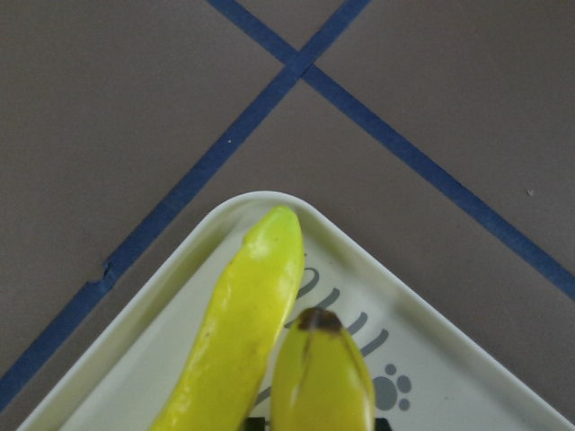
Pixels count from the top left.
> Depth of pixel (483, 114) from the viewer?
Pixel (483, 114) lies at roughly 24.6 centimeters from the camera.
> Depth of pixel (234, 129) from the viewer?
Pixel (234, 129) lies at roughly 22.3 centimeters from the camera.
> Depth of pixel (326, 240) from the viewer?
Pixel (326, 240) lies at roughly 21.2 centimeters from the camera.
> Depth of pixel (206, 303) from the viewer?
Pixel (206, 303) lies at roughly 20.3 centimeters from the camera.
